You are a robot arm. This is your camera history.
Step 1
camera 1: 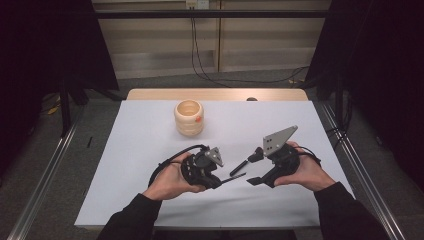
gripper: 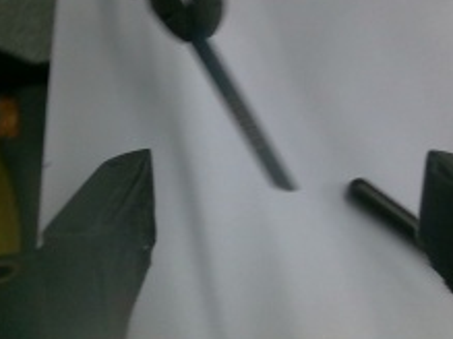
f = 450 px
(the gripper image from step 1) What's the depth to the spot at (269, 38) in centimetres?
Around 26.5 centimeters.
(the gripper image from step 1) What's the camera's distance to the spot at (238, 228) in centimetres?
Around 21.9 centimeters.
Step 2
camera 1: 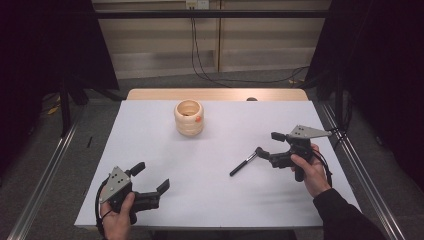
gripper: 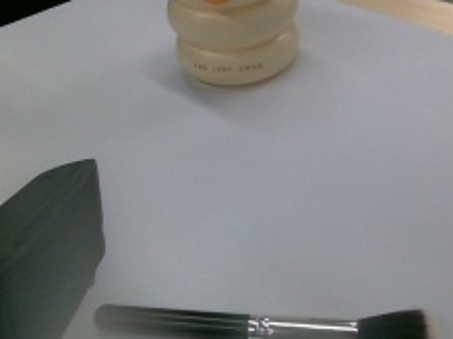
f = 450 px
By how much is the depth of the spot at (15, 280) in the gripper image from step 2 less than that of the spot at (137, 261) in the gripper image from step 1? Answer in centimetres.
2.3 centimeters.
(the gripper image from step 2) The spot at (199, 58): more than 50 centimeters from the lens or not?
No.
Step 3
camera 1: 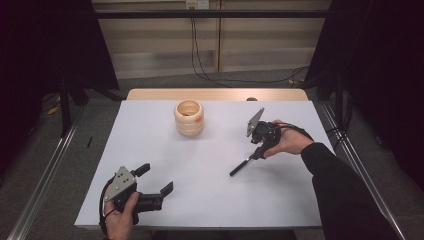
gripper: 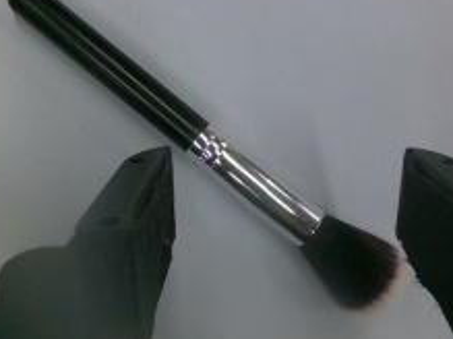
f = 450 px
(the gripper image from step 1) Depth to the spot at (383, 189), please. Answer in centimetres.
Around 22.1 centimeters.
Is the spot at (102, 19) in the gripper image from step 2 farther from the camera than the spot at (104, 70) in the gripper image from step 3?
Yes.
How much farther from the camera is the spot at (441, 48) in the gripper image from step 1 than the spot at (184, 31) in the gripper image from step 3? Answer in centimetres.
10.3 centimeters.
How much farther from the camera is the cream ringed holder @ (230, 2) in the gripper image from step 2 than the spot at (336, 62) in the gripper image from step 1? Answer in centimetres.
4.7 centimeters.
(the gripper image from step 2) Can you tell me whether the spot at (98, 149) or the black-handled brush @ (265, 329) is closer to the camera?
The black-handled brush @ (265, 329).
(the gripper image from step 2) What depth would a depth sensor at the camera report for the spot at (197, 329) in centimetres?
Around 20.2 centimeters.
